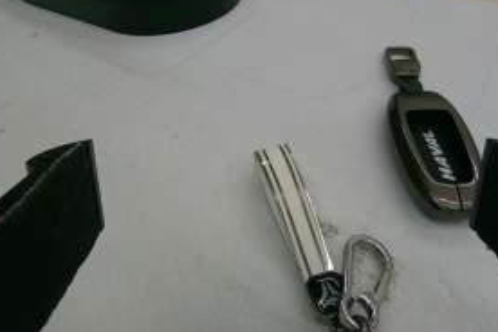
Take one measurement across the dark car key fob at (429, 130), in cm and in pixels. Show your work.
Physical size ≈ 3.8 cm
Edge pixels: (396, 144), (460, 118)
Size in pixels = √((460 − 396)² + (144 − 118)²) = 69 px
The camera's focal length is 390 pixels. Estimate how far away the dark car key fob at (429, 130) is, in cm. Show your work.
Distance = focal length × physical size / size in pixels = 390 × 3.8 / 69 = 21.5 cm
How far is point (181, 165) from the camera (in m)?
0.229
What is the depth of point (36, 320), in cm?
6.6
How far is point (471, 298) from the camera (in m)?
0.159
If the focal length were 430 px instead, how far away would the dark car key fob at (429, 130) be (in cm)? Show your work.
Distance = focal length × physical size / size in pixels = 430 × 3.8 / 69 = 23.7 cm
